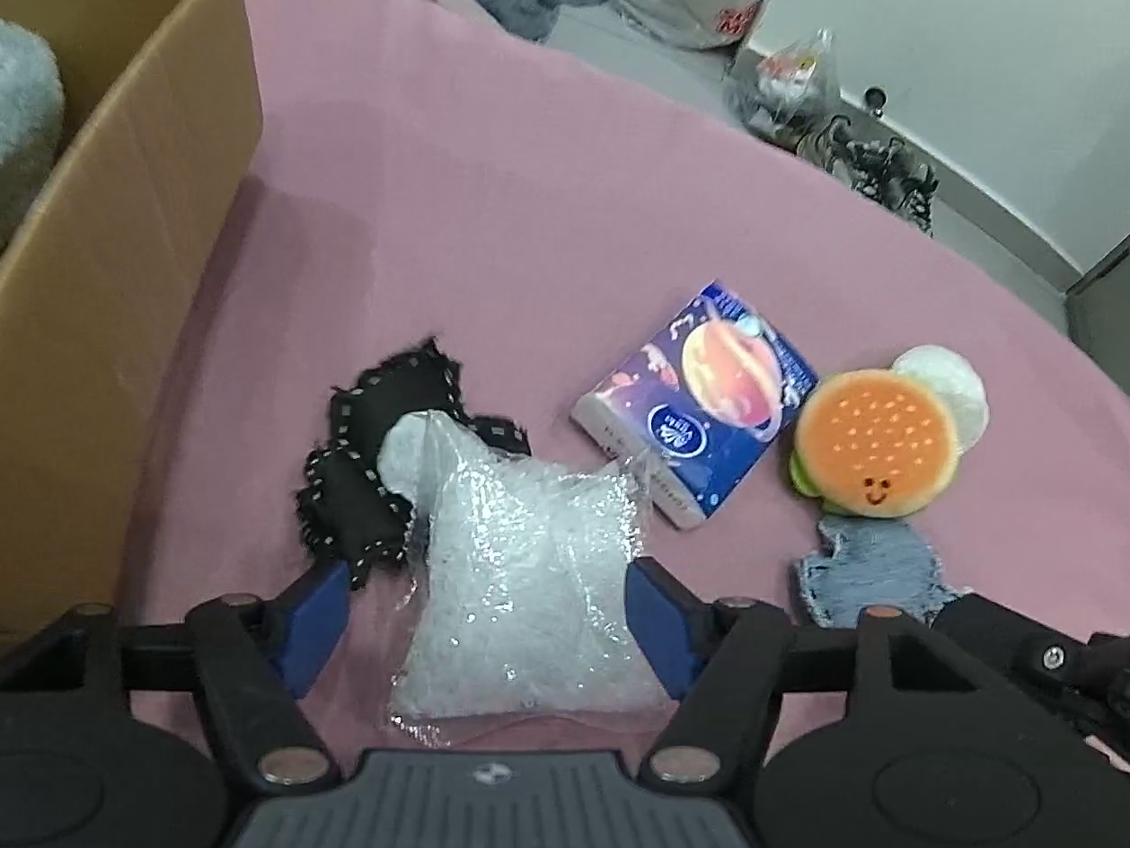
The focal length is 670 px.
1. I'm wondering whether the tissue pack is less wide than 0.07 m.
yes
2. How much distance separates the camera from the burger-shaped plush at (878, 446)? (in m)
0.187
